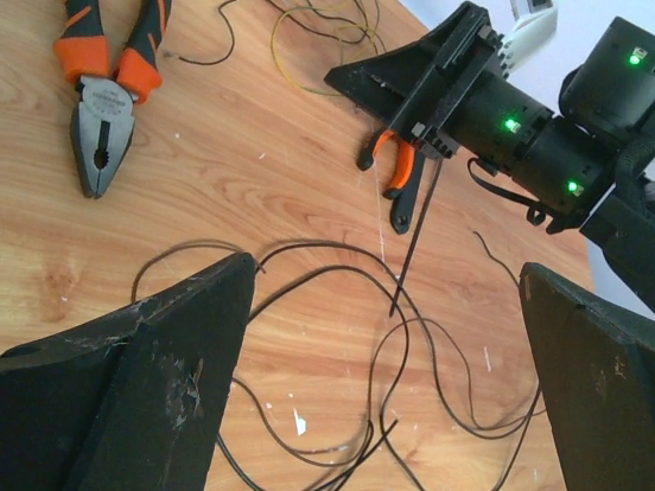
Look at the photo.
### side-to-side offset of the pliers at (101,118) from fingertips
15.9 cm to the left

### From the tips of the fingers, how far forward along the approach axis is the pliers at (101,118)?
approximately 11.5 cm

